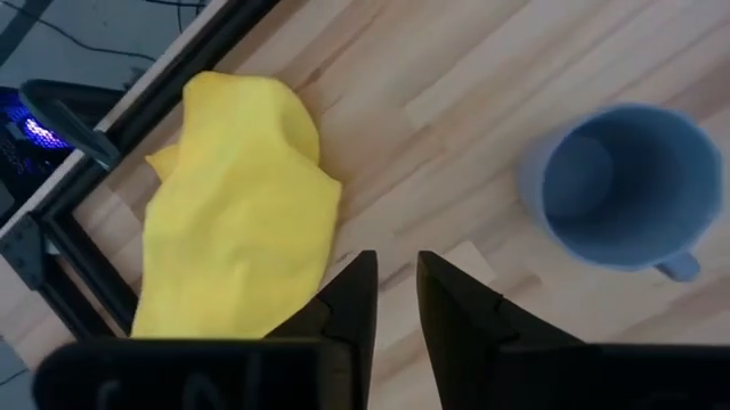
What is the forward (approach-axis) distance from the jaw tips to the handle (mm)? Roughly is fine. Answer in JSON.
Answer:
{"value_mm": 88}
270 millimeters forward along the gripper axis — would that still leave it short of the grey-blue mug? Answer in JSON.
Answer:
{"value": false}
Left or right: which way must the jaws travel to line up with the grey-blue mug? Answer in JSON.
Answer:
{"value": "right"}
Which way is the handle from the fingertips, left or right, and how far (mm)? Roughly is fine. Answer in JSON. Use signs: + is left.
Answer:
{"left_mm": -168}
